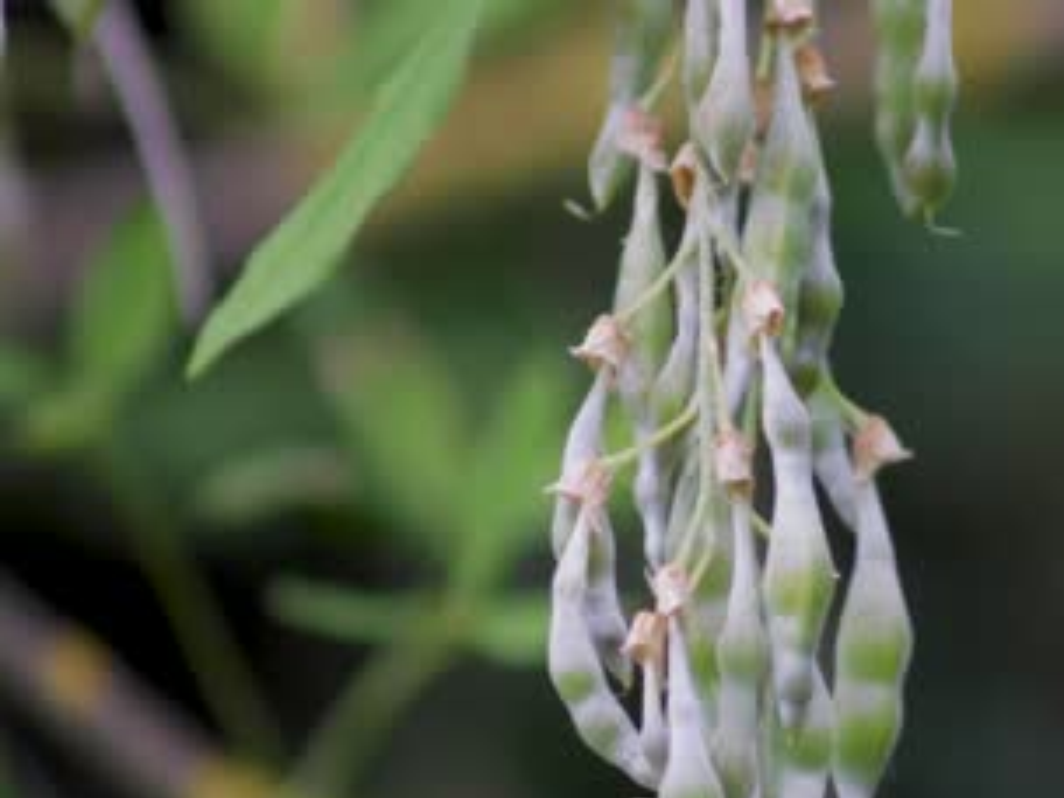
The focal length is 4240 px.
[INFO] sensor-to-green leaf at pixel (400, 610) distance: 586 millimetres
[INFO] the thin stem at pixel (190, 614) ↔ the green leaf at pixel (400, 610) distance: 130 millimetres
[INFO] the thin stem at pixel (190, 614) depth (from camera): 708 millimetres
